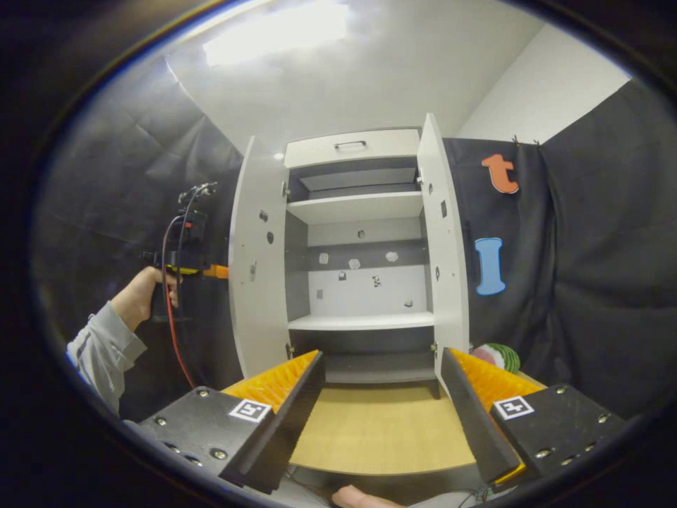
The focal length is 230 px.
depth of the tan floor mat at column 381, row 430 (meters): 0.429
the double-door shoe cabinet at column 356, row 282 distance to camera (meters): 0.932
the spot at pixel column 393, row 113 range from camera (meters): 1.795
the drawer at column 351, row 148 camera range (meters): 0.732
